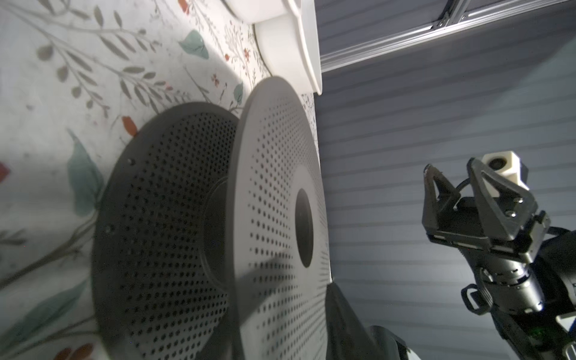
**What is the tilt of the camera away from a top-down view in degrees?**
71 deg

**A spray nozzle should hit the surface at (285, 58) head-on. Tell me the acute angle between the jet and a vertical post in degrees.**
78 deg

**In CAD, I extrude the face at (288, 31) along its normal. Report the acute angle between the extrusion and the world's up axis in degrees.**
79 deg

